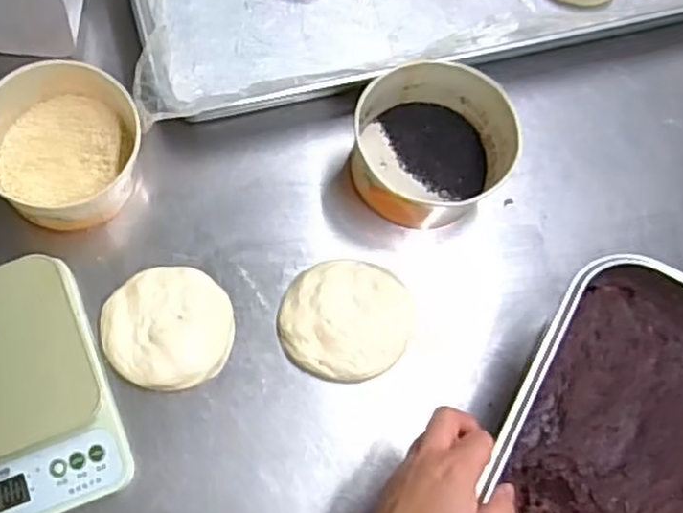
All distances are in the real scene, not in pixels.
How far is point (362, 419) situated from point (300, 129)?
0.876 ft

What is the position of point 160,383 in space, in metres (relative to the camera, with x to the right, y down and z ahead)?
(-0.143, 0.099, 0.548)

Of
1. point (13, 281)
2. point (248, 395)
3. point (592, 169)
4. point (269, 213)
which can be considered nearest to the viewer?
point (13, 281)

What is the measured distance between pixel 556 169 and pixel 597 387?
230mm

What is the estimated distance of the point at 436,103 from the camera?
0.67 metres

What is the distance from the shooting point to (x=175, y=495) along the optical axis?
53.4 cm

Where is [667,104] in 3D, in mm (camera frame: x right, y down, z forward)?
(300, -144, 736)

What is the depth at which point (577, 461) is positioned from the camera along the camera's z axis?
1.780 ft

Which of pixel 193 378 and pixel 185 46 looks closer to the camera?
pixel 193 378

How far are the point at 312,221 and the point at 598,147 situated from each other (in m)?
0.28

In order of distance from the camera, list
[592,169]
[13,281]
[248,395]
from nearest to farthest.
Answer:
[13,281] → [248,395] → [592,169]

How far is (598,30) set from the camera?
74.3 cm

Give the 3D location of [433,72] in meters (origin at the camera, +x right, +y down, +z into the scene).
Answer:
(0.076, -0.160, 0.647)

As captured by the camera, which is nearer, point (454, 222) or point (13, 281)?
point (13, 281)

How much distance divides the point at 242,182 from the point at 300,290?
0.403 feet

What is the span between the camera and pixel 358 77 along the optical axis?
2.045 ft

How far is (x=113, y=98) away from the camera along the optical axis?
61.2 cm

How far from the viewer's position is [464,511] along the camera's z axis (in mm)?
454

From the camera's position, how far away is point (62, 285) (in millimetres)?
535

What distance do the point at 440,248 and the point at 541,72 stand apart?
214 mm

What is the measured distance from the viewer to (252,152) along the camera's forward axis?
2.167ft

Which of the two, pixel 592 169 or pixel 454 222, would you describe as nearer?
pixel 454 222

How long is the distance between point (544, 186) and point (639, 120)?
4.48 inches
